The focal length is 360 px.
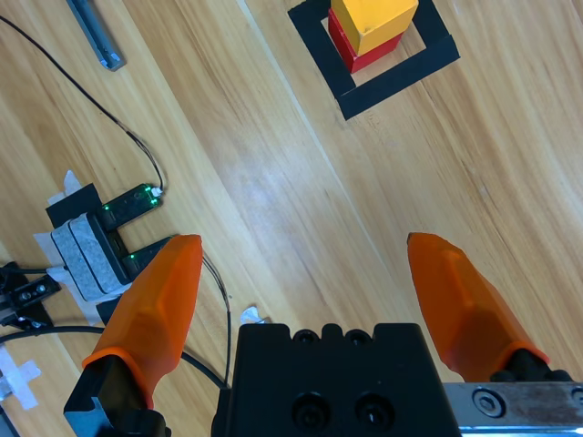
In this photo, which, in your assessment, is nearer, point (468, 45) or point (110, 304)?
point (468, 45)

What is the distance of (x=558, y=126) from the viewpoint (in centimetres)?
28.2

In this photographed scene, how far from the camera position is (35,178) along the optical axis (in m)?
0.33

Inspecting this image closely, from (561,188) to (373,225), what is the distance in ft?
0.50

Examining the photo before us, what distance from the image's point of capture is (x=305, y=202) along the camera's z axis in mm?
311

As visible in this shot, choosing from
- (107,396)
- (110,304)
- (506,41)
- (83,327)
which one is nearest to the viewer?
(107,396)

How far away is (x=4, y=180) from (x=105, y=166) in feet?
0.34

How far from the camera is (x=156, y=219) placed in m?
0.33

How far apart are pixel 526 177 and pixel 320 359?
0.29m

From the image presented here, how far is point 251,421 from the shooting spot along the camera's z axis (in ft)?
0.21

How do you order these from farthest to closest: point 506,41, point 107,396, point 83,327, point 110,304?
point 110,304 > point 83,327 > point 506,41 > point 107,396

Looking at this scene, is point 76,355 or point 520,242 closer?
point 520,242

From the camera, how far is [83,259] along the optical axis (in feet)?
1.04

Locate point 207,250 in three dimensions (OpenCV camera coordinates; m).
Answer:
(-0.077, 0.023, 0.326)

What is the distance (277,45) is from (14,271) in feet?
1.05

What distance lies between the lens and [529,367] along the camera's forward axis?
85 mm

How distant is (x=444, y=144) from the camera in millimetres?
293

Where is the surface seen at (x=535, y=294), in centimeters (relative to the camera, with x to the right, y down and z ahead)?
(20.8, 5.8, 30.1)

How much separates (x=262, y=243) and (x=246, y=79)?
14.2 cm

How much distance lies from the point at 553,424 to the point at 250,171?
0.895 feet

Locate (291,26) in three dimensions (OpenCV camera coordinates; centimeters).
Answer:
(0.1, -16.5, 29.4)

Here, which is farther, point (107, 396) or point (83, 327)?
point (83, 327)

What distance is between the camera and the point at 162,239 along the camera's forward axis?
12.67 inches
